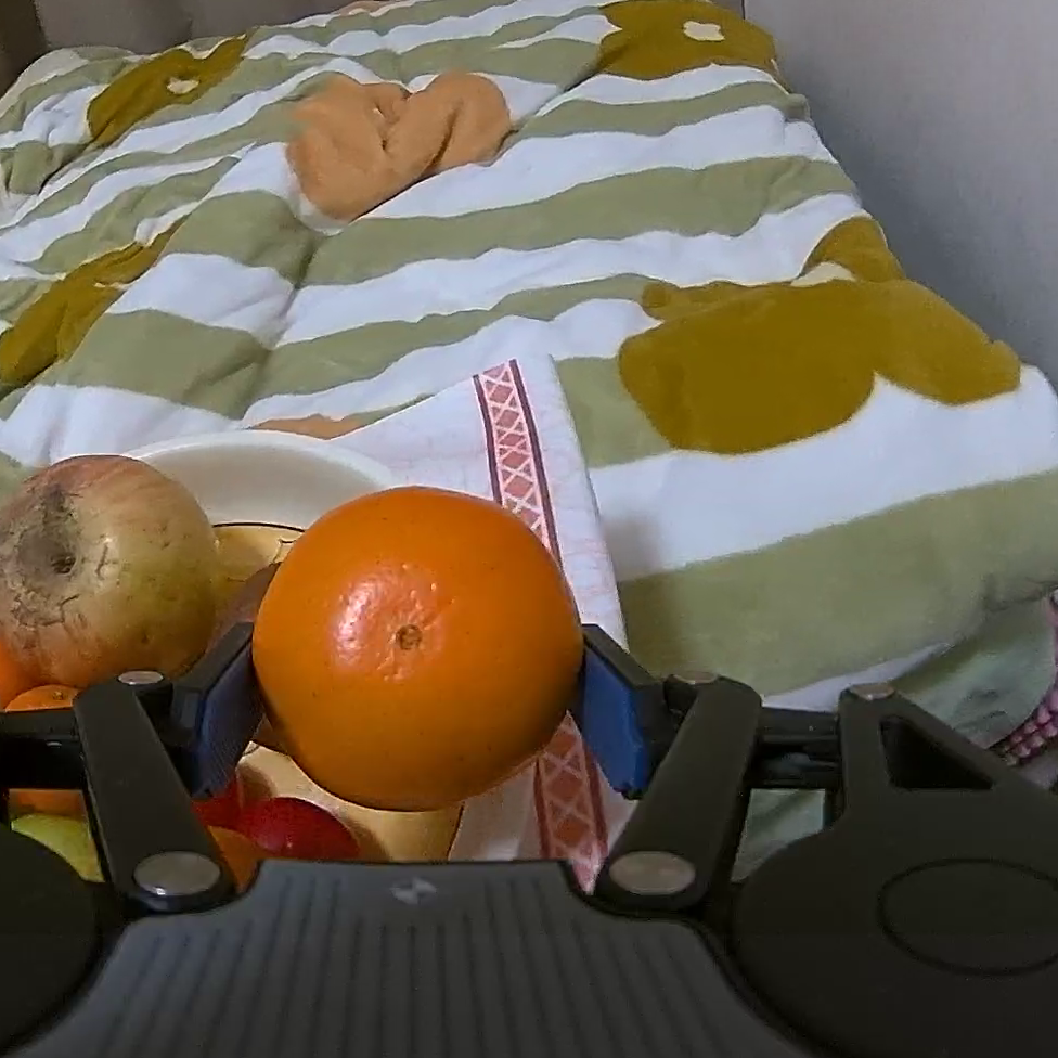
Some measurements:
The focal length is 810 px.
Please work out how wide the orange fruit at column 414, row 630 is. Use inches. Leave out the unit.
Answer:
2.0
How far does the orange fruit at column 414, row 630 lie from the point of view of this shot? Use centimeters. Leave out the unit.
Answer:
11.4
